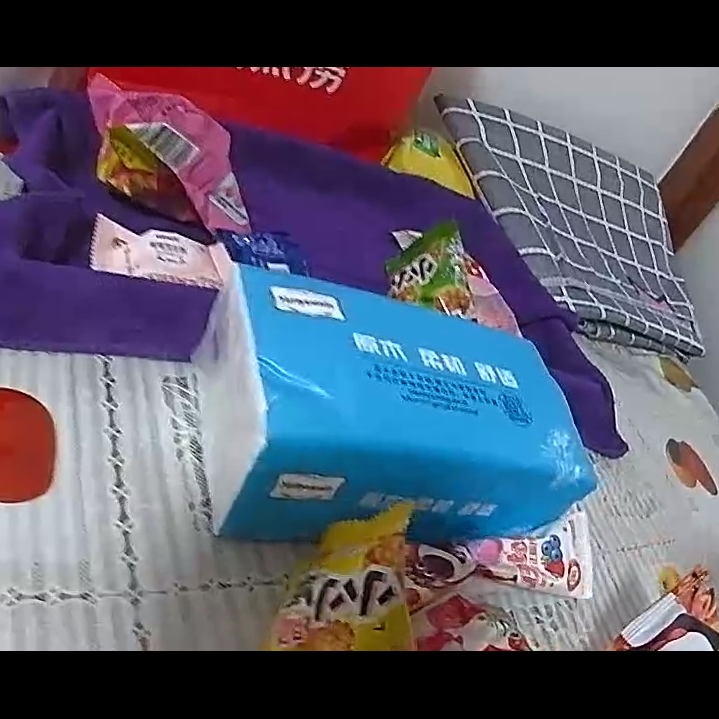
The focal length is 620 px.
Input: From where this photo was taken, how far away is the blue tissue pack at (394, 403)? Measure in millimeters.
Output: approx. 207mm
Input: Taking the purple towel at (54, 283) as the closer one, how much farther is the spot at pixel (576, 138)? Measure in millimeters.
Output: approx. 391mm
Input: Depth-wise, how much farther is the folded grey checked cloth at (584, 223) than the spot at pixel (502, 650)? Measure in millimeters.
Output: approx. 383mm
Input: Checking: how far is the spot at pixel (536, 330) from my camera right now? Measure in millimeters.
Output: approx. 404mm
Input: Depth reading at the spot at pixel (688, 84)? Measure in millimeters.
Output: approx. 631mm
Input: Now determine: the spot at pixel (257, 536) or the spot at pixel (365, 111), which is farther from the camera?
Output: the spot at pixel (365, 111)
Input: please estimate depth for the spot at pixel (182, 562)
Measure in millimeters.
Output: approx. 192mm
